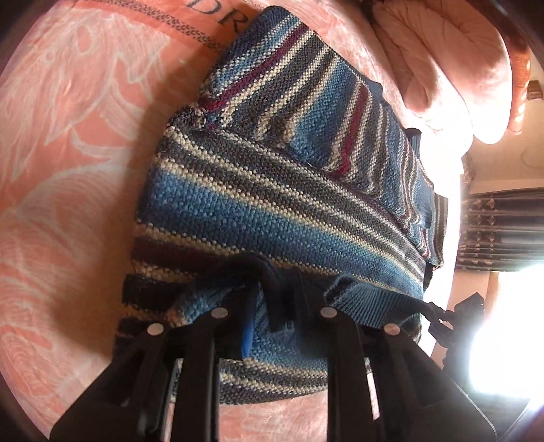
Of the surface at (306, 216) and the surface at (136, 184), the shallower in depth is the surface at (136, 184).
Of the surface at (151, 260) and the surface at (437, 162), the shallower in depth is the surface at (151, 260).
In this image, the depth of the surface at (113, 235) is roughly 102mm.
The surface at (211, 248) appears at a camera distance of 127mm.
